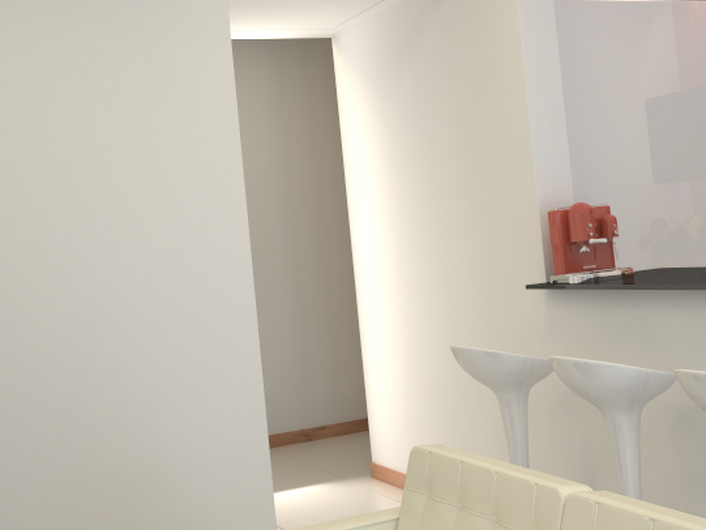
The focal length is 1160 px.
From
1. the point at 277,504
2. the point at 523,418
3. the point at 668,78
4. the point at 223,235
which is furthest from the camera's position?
the point at 277,504

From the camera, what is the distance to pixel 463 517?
2.78 metres

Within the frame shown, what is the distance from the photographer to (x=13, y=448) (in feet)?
15.9

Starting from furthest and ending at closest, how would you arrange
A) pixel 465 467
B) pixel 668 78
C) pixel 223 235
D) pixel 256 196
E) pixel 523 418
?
pixel 256 196 > pixel 668 78 > pixel 223 235 > pixel 523 418 > pixel 465 467

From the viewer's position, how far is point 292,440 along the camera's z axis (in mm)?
8861

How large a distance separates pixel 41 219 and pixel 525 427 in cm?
216

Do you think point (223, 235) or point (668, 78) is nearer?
point (223, 235)

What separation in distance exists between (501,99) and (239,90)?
3.82 m

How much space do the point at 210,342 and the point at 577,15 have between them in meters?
2.29

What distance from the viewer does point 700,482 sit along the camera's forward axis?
13.8 ft

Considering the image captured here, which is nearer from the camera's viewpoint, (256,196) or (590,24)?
(590,24)

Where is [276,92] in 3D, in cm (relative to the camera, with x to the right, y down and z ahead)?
(-59, -132, 886)

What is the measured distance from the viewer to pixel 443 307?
6125 mm

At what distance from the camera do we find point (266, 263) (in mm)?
8821

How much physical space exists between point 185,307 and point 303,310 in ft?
12.6

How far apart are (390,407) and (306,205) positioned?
2.46 meters

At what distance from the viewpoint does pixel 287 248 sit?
8.88 m

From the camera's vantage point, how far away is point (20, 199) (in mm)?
4855

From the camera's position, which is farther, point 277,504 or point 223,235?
point 277,504

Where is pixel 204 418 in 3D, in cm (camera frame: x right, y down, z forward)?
(-63, 66, 511)

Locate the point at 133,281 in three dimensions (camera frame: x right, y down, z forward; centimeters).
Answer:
(-92, 6, 501)

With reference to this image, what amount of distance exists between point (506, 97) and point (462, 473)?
2.78 meters

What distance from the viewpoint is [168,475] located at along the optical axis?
5.06m
